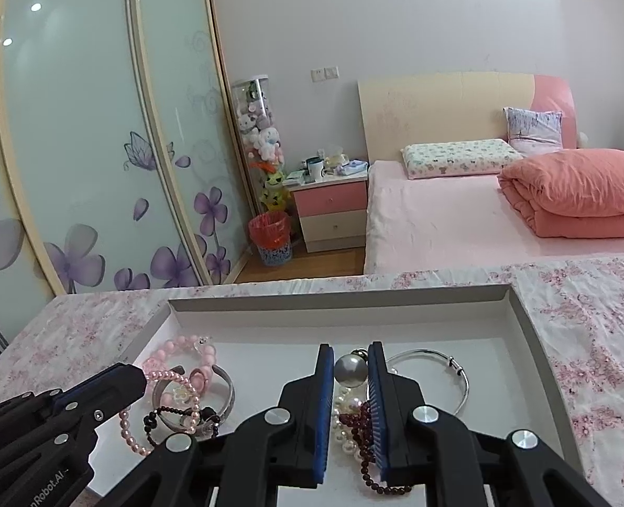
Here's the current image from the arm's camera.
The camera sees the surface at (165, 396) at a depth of 22.4 centimeters.
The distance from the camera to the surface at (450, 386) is 19.0 centimeters.
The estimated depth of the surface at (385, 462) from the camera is 5.9 centimeters.
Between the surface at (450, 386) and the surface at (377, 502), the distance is 9.4 centimeters.
